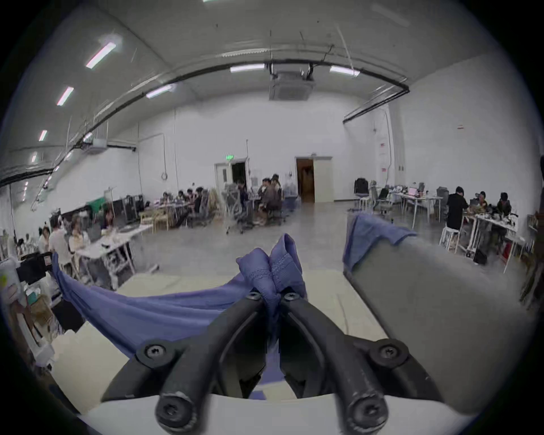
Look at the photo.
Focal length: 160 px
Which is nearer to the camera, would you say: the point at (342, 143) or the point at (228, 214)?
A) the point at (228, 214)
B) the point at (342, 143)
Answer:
A) the point at (228, 214)
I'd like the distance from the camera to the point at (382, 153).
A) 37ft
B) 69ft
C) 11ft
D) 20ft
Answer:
D) 20ft
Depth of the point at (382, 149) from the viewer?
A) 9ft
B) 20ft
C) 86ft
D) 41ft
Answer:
B) 20ft
